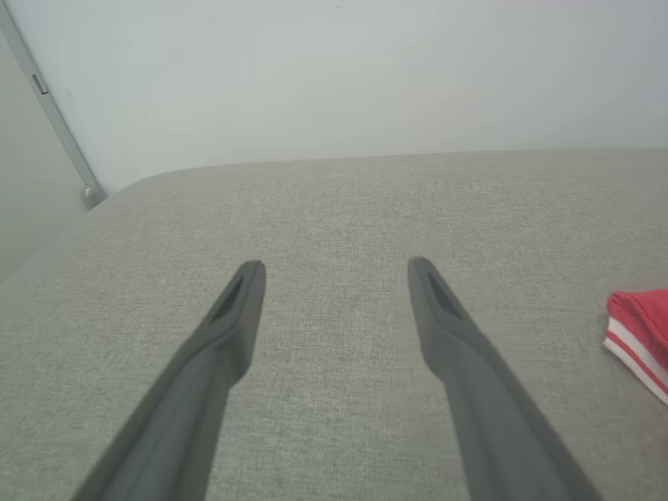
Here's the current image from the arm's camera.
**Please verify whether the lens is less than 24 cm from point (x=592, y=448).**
yep

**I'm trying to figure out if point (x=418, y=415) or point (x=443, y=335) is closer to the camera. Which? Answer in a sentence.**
Point (x=443, y=335) sits closer.

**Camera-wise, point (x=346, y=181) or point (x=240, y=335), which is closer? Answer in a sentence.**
It looks like point (x=240, y=335) is nearer.

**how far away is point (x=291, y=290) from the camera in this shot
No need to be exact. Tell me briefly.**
Estimated at 26 cm.

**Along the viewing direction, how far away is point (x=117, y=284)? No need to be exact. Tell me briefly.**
Depth: 30 cm.

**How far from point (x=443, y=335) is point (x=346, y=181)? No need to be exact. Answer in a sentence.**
They're about 34 cm apart.

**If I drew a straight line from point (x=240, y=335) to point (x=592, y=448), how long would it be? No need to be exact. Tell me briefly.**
Roughly 17 cm.

